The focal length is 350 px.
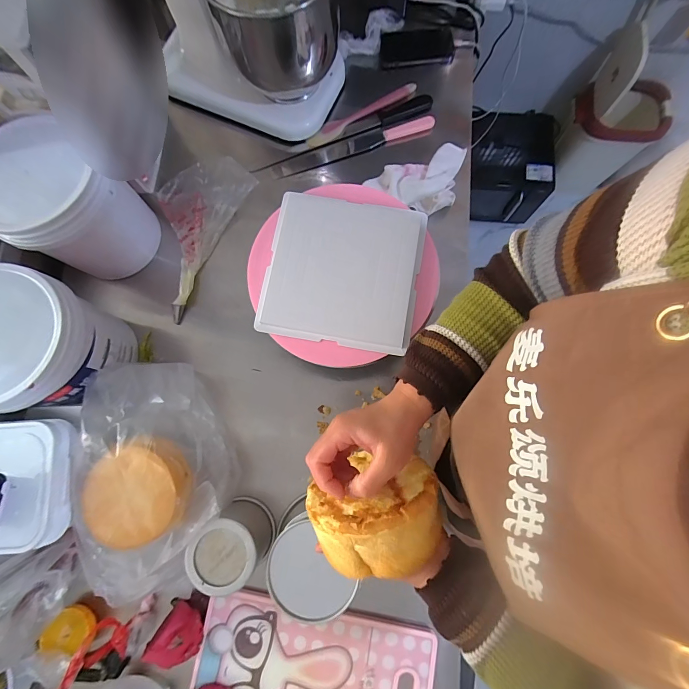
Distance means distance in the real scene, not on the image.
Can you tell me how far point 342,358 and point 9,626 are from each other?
1.729 feet

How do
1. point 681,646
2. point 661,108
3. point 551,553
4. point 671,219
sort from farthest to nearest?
point 661,108, point 551,553, point 671,219, point 681,646

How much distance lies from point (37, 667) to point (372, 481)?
0.583 meters

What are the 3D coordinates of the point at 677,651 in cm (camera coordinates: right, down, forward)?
(17.4, 16.0, 18.1)

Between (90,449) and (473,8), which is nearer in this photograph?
(90,449)

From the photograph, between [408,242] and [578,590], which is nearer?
[578,590]

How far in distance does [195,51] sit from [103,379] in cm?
66.4

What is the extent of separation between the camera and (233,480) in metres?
0.557

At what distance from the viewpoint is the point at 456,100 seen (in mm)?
1060

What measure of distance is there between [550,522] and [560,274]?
0.204 meters

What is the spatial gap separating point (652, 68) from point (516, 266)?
4.137 ft

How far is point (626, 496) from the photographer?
0.204m

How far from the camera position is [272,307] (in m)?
0.523

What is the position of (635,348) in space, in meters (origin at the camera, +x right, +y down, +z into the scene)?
(0.181, 0.002, 0.215)

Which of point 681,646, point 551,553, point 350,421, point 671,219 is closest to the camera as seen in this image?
point 681,646

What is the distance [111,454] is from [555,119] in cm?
161.1

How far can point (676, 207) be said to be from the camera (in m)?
0.209

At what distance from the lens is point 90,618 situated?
21.17 inches

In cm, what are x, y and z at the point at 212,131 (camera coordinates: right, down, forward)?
(-30.1, -48.8, 79.4)

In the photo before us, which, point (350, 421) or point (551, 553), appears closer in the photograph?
point (551, 553)

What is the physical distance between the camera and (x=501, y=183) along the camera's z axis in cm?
120.4

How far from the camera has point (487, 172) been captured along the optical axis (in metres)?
1.438

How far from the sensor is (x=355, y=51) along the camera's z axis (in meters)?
0.724
